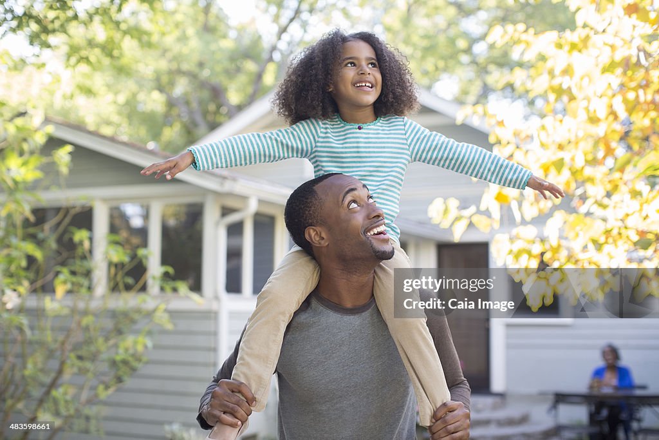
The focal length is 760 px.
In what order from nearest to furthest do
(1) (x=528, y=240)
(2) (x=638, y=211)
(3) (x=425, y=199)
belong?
(2) (x=638, y=211)
(1) (x=528, y=240)
(3) (x=425, y=199)

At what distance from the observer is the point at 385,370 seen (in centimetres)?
229

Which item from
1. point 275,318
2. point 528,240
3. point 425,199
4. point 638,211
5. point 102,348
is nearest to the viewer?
point 275,318

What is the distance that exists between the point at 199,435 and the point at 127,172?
3.18 meters

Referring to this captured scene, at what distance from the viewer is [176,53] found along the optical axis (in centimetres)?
1889

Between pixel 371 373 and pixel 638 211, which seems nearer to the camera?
pixel 371 373

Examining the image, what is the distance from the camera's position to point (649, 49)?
10.6 feet

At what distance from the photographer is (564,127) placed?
3828 millimetres

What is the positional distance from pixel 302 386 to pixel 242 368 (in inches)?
11.7

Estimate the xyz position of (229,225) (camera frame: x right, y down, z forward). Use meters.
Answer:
(-1.15, 0.07, 8.73)

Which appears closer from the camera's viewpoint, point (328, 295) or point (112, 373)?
point (328, 295)

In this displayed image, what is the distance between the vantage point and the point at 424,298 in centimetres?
226

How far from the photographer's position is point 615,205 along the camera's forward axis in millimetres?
3531

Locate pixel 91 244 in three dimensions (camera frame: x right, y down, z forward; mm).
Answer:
(-2807, 289, 8938)

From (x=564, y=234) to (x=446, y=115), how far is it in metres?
7.25

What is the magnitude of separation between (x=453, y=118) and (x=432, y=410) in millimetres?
9042

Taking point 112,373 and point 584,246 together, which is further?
point 112,373

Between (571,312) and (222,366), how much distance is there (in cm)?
833

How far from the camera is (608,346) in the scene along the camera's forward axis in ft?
30.2

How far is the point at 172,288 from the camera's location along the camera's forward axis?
8.71 m

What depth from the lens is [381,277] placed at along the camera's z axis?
7.32 ft

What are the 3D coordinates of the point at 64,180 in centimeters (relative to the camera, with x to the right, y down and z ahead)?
(-331, -50, 945)

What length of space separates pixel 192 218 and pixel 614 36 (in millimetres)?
6098
